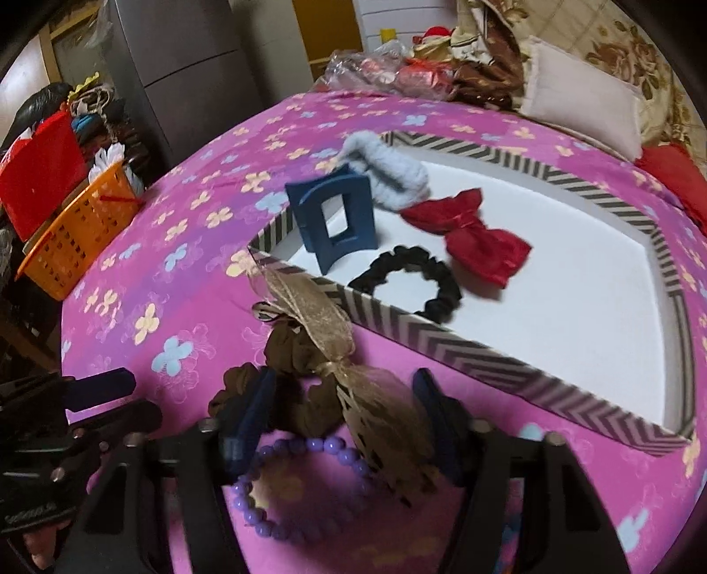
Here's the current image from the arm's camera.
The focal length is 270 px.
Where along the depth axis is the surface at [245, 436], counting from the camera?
~7.2 cm.
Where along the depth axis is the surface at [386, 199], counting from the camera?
~21.2 cm.
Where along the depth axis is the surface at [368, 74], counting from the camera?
~63.5 cm.
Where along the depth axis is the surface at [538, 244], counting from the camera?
~17.2 cm.
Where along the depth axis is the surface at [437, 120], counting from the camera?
~37.9 cm.
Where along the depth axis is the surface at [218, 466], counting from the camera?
~6.2 cm.
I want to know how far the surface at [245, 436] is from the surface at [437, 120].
~51.7 cm.
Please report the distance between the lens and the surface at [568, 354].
~11.9 cm.
